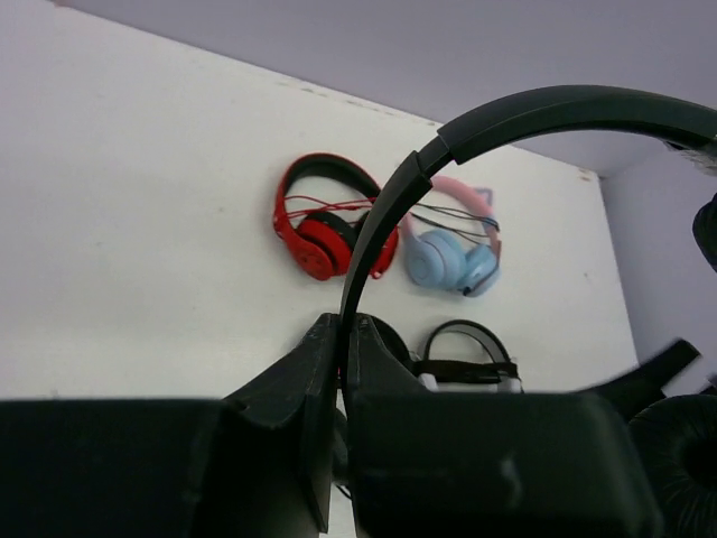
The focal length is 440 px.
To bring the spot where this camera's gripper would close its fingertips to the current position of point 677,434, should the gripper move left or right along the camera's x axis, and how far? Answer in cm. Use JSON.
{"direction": "right", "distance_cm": 11.4}

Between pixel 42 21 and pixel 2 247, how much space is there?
0.290m

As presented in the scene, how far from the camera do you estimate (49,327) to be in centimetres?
43.9

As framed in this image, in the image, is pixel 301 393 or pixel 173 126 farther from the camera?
pixel 173 126

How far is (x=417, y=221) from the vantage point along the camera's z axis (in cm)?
68.9

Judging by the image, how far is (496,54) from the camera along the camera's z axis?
645 millimetres

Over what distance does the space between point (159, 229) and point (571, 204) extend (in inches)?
30.47

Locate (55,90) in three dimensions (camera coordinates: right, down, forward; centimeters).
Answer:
(-36.0, -21.6, 50.8)

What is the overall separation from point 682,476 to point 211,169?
1.831 ft

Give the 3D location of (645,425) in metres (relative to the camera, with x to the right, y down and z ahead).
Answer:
(0.101, 0.054, 0.154)

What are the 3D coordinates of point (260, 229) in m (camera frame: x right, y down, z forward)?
(-0.132, -0.059, 0.572)

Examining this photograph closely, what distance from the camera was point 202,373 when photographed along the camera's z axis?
490mm

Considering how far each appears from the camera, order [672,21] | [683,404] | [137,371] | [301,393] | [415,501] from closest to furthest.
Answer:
1. [415,501]
2. [301,393]
3. [683,404]
4. [137,371]
5. [672,21]

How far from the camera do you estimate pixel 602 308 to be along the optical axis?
0.837 m

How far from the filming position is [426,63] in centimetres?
65.8

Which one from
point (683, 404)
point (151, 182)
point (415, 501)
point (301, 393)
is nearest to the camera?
point (415, 501)

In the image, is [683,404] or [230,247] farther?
[230,247]

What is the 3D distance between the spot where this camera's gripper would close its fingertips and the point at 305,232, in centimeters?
39.1

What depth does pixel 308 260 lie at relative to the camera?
1.758 feet

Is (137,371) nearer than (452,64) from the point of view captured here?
Yes

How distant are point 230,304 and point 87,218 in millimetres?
182

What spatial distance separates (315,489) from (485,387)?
620mm

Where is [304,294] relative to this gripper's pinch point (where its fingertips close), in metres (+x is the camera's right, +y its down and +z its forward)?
(-0.069, 0.009, 0.423)

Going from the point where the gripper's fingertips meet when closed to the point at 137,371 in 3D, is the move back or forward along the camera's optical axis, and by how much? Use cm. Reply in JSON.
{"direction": "forward", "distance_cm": 31.3}

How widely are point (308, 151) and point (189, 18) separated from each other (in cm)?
22.7

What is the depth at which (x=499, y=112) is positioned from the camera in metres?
0.101

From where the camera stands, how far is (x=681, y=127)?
0.094 m
